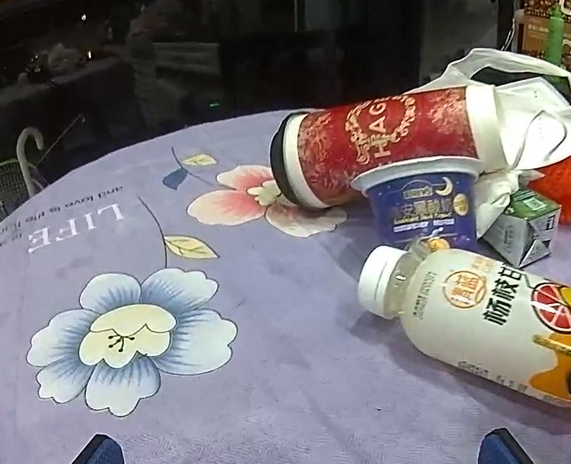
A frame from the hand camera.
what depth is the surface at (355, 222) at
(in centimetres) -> about 37 cm
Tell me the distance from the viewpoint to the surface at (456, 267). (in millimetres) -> about 210 mm
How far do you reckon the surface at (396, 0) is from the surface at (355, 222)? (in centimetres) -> about 135 cm
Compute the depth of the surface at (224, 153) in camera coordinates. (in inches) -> about 21 in
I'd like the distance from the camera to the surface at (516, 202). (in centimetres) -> about 29 cm
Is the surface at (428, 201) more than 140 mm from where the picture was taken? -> yes
